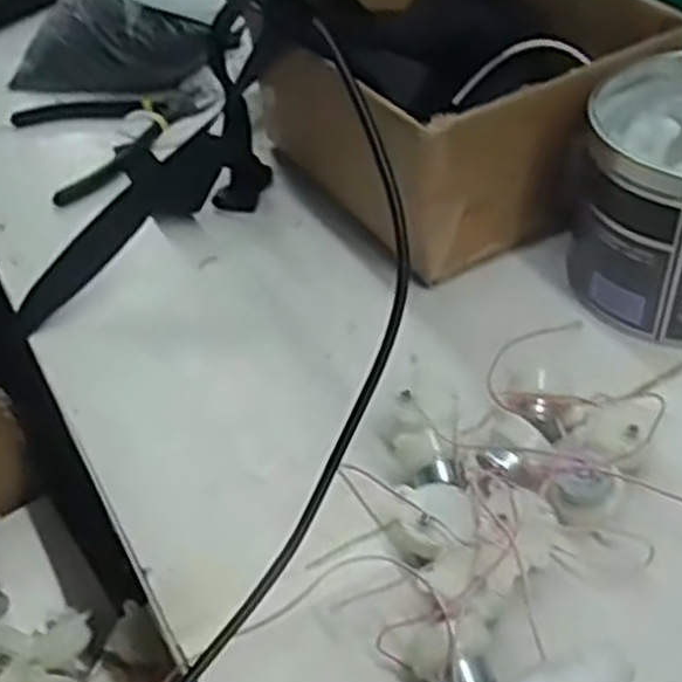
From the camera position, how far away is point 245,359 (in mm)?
479

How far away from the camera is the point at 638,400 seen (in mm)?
402

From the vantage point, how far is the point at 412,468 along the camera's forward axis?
1.286 feet

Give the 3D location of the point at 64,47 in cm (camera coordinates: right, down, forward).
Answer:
(-21.5, -22.8, 71.1)

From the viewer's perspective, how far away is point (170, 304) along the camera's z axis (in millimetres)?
512

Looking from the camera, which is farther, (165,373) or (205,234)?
(205,234)

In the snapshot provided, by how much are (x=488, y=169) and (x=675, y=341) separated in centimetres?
13.4

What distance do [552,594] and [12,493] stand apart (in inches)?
16.05

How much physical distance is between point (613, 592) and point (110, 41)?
1.704 ft

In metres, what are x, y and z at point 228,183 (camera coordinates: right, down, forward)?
(-0.074, -0.104, 0.593)

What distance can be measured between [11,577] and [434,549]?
0.327 m

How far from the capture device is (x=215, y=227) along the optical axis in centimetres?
57.6

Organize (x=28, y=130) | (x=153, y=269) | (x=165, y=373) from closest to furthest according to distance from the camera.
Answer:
(x=165, y=373) < (x=153, y=269) < (x=28, y=130)

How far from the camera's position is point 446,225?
47.6cm

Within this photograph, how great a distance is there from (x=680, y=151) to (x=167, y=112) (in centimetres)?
36.1

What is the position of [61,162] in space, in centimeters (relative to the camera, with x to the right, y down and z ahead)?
(-19.8, -12.6, 63.9)

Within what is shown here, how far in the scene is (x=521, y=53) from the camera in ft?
1.899

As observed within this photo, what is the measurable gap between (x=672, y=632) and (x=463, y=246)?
23.8cm

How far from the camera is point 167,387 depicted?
18.30 inches

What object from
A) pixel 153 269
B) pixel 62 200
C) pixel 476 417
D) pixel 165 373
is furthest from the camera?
pixel 62 200

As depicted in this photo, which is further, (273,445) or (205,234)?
(205,234)

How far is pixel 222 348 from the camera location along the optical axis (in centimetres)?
48.5

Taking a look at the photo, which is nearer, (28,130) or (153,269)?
(153,269)
